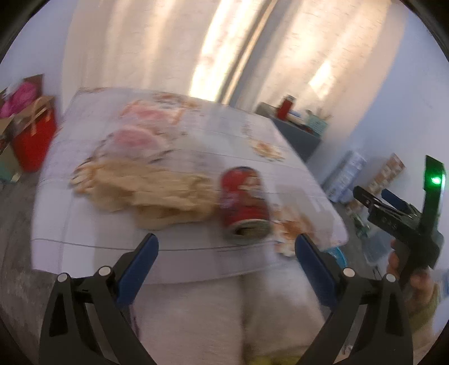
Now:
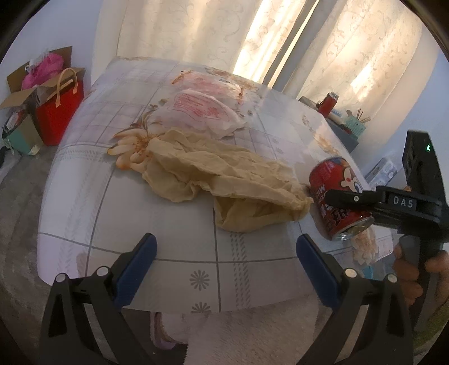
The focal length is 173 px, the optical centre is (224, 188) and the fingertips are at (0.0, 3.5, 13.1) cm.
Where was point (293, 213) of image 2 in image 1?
[191, 213]
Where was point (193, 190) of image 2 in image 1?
[122, 203]
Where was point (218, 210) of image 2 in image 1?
[138, 215]
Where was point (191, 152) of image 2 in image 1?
[121, 177]
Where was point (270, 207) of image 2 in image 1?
[172, 210]
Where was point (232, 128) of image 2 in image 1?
[157, 153]
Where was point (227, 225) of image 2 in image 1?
[142, 225]
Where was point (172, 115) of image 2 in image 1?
[114, 148]
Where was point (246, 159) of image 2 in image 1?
[161, 177]
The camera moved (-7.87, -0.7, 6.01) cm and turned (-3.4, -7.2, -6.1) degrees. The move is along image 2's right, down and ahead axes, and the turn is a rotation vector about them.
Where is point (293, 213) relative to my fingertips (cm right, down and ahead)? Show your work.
Same point in image 1: (191, 213)
Lens distortion: small
Corrected for the turn = (191, 213) rotated by (3.4, 7.2, 6.1) degrees = (211, 200)
Shift in x = 211 − 293 = -82 px
Pixels from centre = 211 − 224 = -13 px
Depth = (focal length × move right − pixels from centre × move ahead) / shift = (173 × (-7.87) − (-13) × 6.01) / (-82) = (-1361.51 − (-78.13)) / (-82) = -1283.38 / (-82) = 15.7 cm
Right of the camera ≈ 6.6 cm
Down from the camera ≈ 2.3 cm
From the fingertips = (right, down, depth) − fingertips = (6.6, 2.3, 15.7) − (0.0, 3.5, 13.1) = (6.6, -1.2, 2.6) cm
Is that point where the fingertips would close? no
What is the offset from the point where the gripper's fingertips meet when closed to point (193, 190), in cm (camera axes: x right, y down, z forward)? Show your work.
Same point in image 1: (122, 203)
Lens distortion: too large to triangulate
Estimated depth ≈ 14.2 cm
Right of the camera = (x − centre x) × depth / focal length = (193 − 224) × 14.2 / 173 = -2.5 cm
Down from the camera = (y − centre y) × depth / focal length = (190 − 188) × 14.2 / 173 = 0.2 cm
From the fingertips = (right, down, depth) − fingertips = (-2.5, 0.2, 14.2) − (0.0, 3.5, 13.1) = (-2.5, -3.3, 1.1) cm
Is that point where the fingertips would close? no
